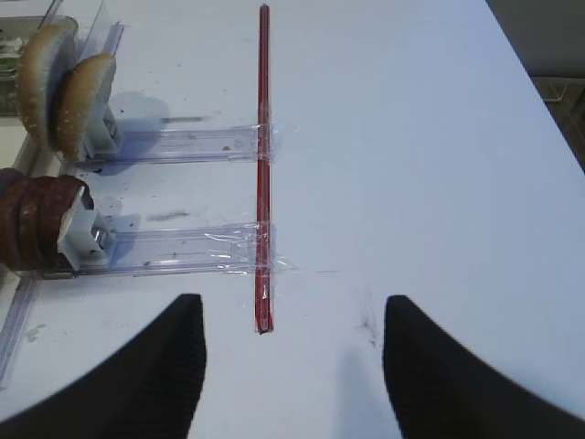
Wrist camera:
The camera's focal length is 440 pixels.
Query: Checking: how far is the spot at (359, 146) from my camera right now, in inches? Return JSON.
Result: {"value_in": 16.1}
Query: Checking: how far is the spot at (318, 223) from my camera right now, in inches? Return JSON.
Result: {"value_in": 14.1}
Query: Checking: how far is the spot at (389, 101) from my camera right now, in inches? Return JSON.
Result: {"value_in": 17.6}
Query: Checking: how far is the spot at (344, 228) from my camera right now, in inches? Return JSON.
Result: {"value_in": 14.0}
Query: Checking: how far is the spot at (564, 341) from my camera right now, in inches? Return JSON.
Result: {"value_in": 11.8}
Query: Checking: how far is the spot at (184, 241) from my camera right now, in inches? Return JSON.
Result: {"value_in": 13.6}
